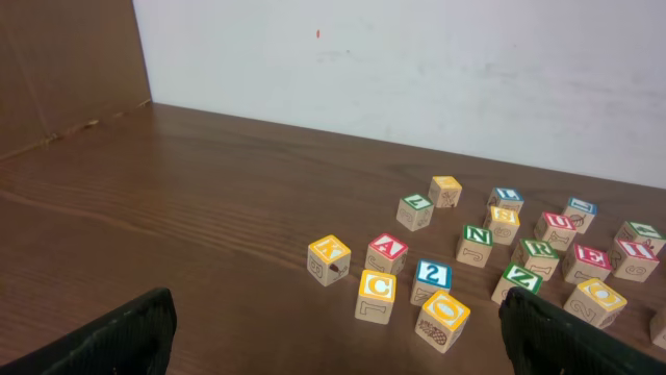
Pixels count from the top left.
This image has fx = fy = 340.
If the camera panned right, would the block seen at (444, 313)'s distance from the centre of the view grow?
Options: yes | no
no
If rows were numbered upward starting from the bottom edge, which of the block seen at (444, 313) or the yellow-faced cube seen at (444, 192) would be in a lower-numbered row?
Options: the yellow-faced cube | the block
the block
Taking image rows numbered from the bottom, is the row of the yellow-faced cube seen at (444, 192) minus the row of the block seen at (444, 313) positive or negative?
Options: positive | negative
positive
